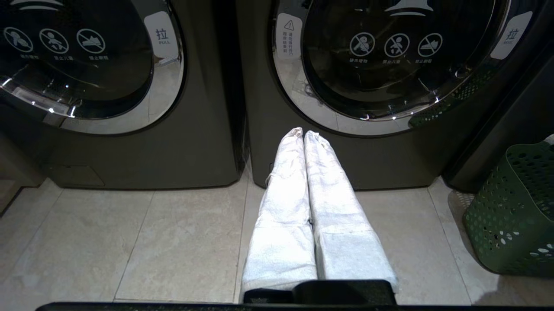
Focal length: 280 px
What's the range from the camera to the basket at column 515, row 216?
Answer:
694 millimeters
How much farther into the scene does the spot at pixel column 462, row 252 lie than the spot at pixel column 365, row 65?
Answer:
228 millimeters
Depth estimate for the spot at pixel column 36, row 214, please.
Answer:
965 millimeters
